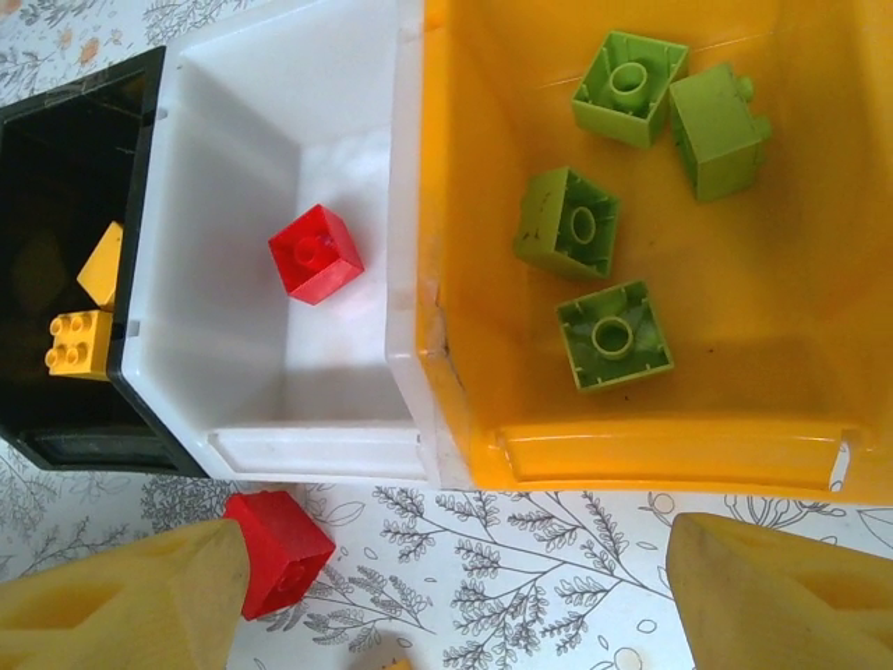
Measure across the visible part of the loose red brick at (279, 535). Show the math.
Actual span ≈ 4.9 cm
Endpoints: (270, 492), (294, 604)
Span in the image = √((294 − 270)² + (604 − 492)²) = 115 px
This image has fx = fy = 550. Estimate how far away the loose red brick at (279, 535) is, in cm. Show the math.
Depth = focal length × actual span / span in the image = 550 × 4.9 / 115 = 23.4 cm
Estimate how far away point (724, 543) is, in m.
0.077
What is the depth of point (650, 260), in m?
0.204
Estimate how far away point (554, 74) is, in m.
0.224
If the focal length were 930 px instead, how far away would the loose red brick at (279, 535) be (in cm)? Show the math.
Depth = focal length × actual span / span in the image = 930 × 4.9 / 115 = 39.6 cm
